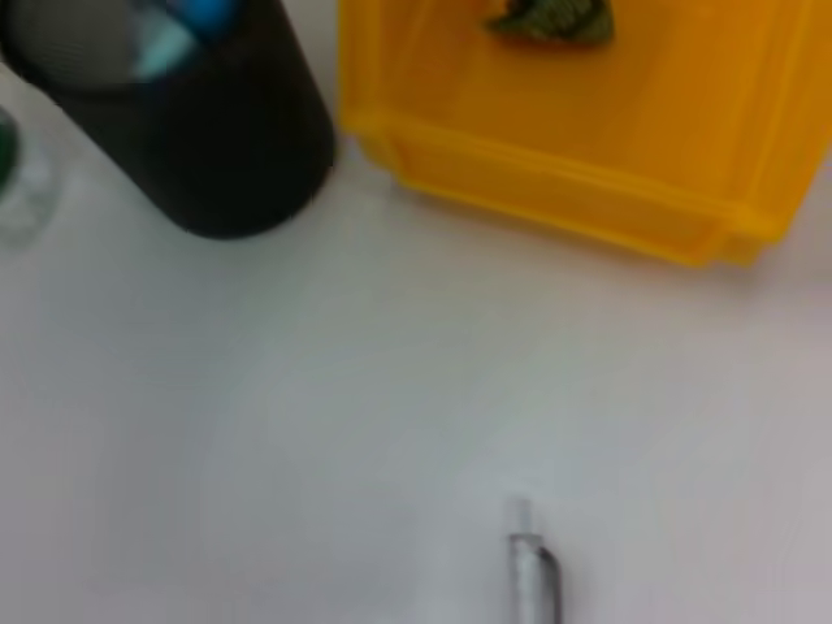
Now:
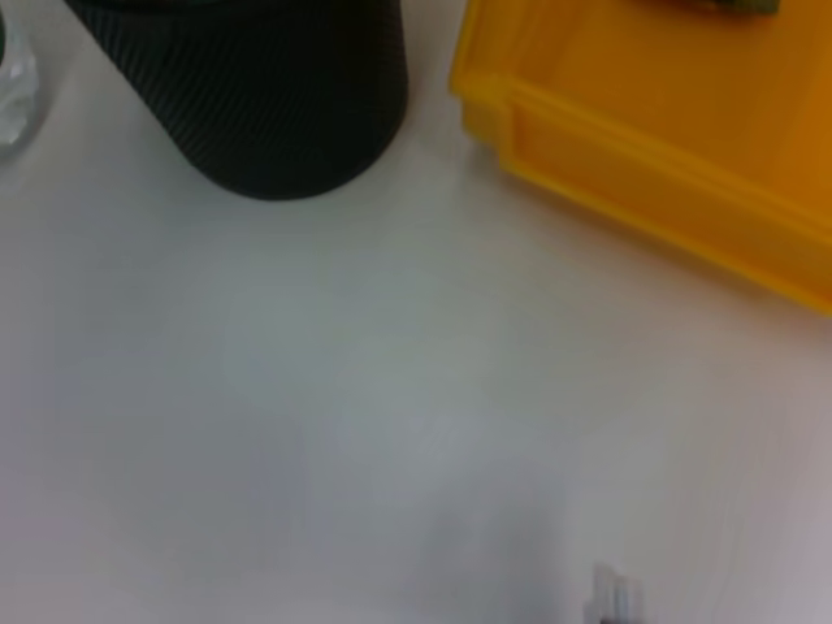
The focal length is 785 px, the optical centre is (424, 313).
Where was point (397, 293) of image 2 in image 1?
[340, 300]
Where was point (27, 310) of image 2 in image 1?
[52, 351]
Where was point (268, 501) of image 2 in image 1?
[251, 475]
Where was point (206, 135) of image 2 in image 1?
[170, 190]
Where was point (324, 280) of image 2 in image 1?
[282, 297]
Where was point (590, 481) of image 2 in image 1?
[507, 426]
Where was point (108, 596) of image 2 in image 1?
[129, 565]
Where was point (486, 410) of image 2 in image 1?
[419, 381]
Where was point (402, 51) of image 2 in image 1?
[321, 112]
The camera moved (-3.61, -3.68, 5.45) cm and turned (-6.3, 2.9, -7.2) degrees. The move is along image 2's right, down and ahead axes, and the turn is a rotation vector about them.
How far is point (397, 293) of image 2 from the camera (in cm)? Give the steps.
In image 1: (340, 300)
Lens distortion: small
Corrected for the turn = (340, 300) rotated by (6.3, -2.9, 7.2) degrees = (307, 200)
Shift in y = 200 - 293 = -93 px
Pixels from centre = 200 - 313 = -113 px
Depth = (focal length · move down - pixels from centre · move ahead) / shift = (785 · (-3.68) - (-113) · 5.45) / (-93) = (-2888.8 - (-615.85)) / (-93) = -2272.95 / (-93) = 24.4 cm
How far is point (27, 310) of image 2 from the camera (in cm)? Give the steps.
In image 1: (52, 351)
Lens distortion: small
Corrected for the turn = (52, 351) rotated by (6.3, -2.9, 7.2) degrees = (4, 214)
Shift in y = 214 - 310 = -96 px
Pixels from centre = 214 - 313 = -99 px
Depth = (focal length · move down - pixels from centre · move ahead) / shift = (785 · (-3.68) - (-99) · 5.45) / (-96) = (-2888.8 - (-539.55)) / (-96) = -2349.25 / (-96) = 24.5 cm
